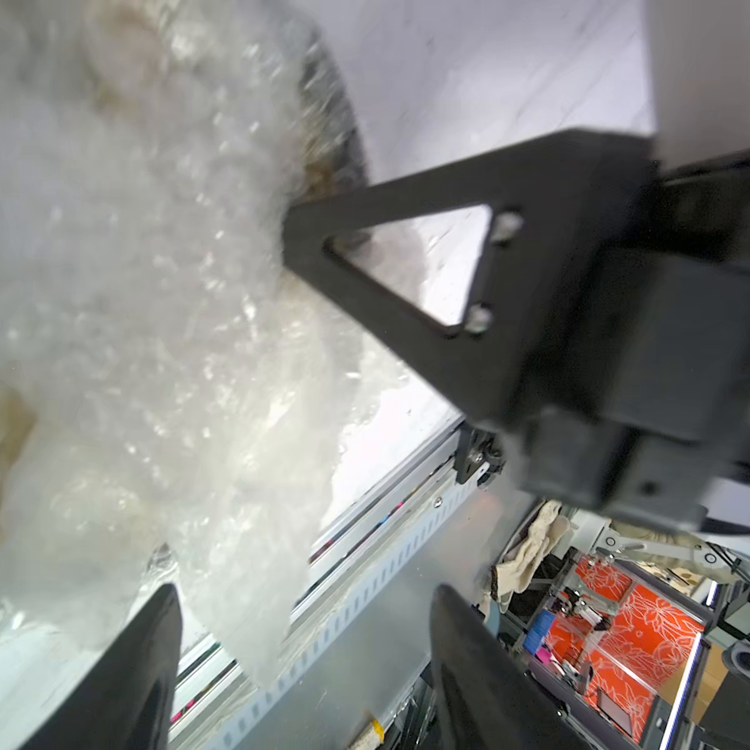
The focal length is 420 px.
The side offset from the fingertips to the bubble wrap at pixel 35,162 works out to 5 centimetres to the left.
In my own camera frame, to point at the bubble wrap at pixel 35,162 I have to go up.
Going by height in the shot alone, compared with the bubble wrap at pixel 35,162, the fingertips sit lower.
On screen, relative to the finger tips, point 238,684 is lower.
